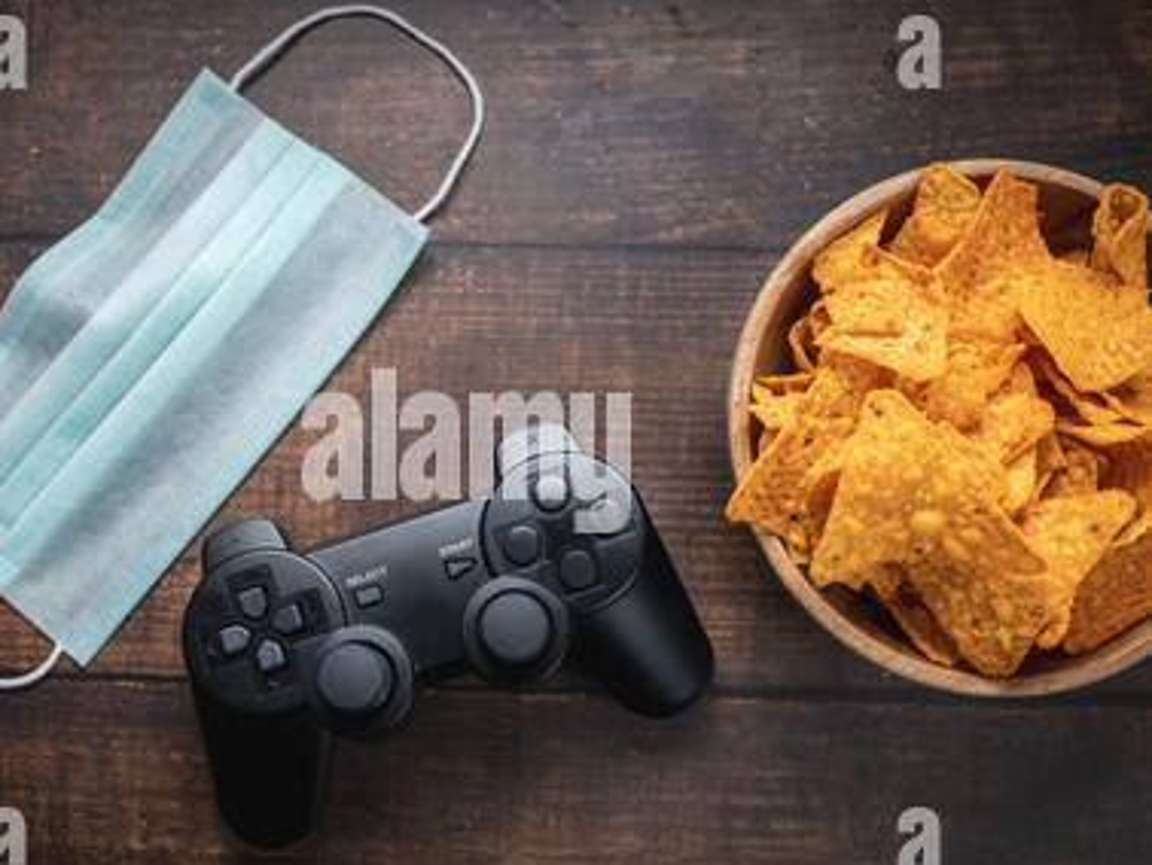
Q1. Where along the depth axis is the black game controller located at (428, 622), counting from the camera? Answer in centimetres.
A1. 71.4 cm.

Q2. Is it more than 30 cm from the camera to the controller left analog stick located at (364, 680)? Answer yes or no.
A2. Yes.

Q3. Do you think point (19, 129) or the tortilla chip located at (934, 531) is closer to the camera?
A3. The tortilla chip located at (934, 531).

